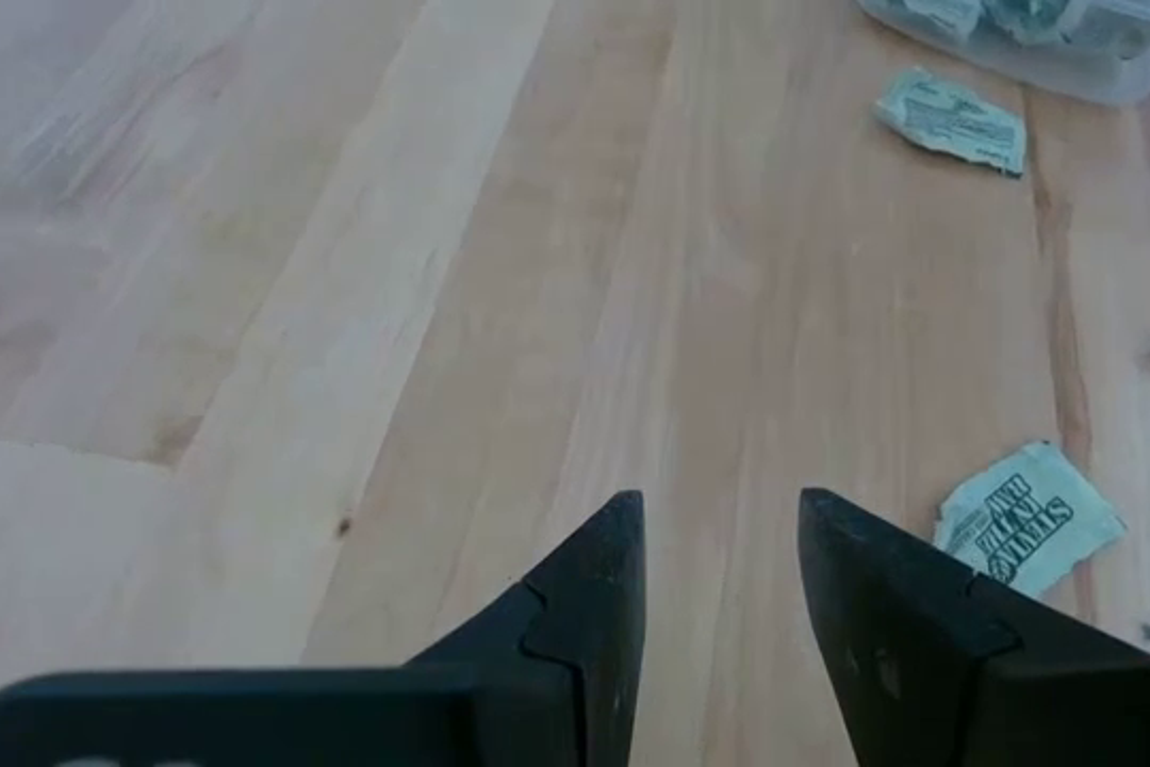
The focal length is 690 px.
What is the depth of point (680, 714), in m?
0.157
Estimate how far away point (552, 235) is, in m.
0.213
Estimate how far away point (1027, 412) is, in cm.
20.1
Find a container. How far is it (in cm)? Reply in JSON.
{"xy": [1095, 50], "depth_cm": 26.5}
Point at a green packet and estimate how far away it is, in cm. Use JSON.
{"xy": [929, 107], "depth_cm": 25.0}
